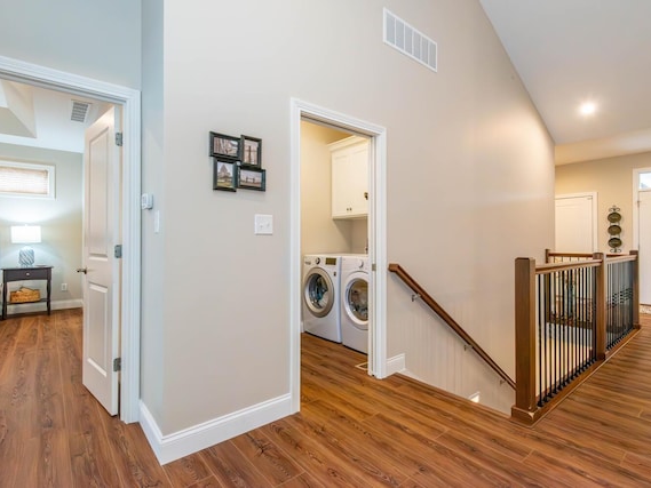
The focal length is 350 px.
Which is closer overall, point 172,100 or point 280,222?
point 172,100

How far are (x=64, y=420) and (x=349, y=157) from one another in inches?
140

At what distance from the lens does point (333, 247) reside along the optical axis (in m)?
4.59

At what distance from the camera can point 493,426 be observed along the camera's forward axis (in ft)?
6.71

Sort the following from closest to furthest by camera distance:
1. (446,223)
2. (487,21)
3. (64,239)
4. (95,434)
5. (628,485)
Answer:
(628,485), (95,434), (446,223), (487,21), (64,239)

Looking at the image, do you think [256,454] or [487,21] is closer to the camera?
[256,454]

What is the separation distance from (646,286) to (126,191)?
799 centimetres

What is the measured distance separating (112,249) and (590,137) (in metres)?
6.31

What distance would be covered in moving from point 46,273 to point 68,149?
2011 millimetres

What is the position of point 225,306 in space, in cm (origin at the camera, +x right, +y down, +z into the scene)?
(-55, 35, 195)

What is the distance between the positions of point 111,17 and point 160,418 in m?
2.25

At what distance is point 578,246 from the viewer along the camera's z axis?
22.3ft

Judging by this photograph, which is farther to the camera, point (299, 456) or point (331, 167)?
point (331, 167)

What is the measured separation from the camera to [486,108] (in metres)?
3.97

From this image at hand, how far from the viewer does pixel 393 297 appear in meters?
2.85

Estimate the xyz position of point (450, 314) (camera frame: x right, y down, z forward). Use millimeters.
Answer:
(1226, 697, 3441)

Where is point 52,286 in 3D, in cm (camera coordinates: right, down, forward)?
(-431, 67, 554)

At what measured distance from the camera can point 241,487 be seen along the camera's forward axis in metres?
1.57

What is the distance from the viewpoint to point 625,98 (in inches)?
174

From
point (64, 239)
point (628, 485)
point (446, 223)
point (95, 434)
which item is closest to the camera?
point (628, 485)

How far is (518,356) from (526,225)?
308 cm

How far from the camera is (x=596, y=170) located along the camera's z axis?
6.58 m

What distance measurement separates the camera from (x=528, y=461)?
5.69 feet
